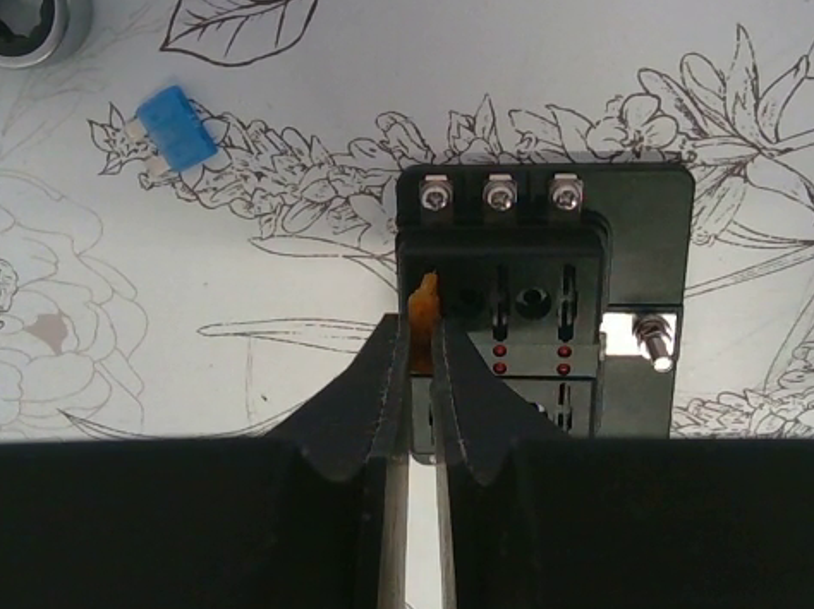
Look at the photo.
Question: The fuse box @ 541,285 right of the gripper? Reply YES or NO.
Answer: YES

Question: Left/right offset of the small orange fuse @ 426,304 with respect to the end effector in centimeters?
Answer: 0.6 centimetres to the right

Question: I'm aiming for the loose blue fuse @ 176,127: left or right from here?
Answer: Left

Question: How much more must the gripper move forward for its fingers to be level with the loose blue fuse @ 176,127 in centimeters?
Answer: 4.7 centimetres

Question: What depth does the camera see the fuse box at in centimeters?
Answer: 15.2 centimetres

